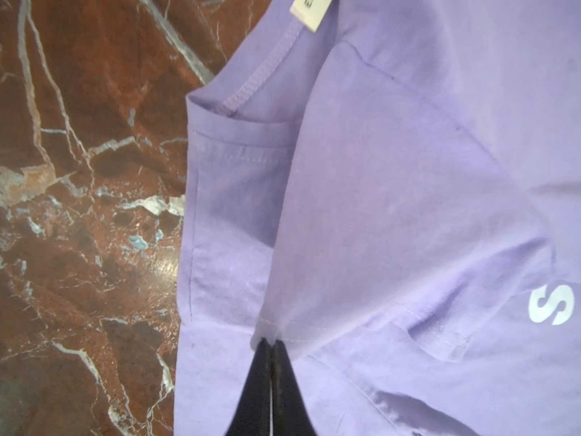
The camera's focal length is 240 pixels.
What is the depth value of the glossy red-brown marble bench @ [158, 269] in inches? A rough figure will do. Approx. 6 inches.
